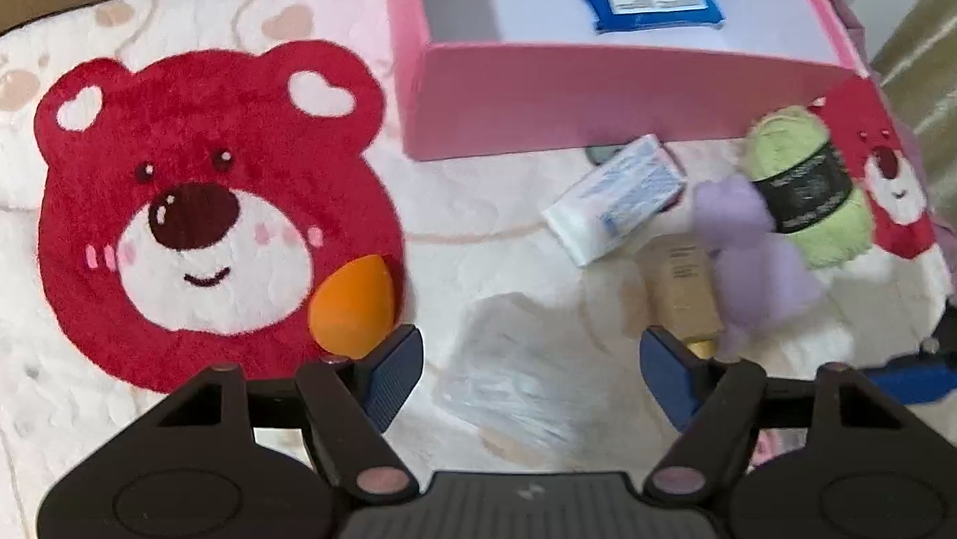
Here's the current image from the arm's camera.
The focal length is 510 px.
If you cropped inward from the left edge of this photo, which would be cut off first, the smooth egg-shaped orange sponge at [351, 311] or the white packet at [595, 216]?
the smooth egg-shaped orange sponge
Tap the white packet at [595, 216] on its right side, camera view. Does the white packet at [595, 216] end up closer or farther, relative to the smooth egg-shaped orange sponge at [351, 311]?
closer
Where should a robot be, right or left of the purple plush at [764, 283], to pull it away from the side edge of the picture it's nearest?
left
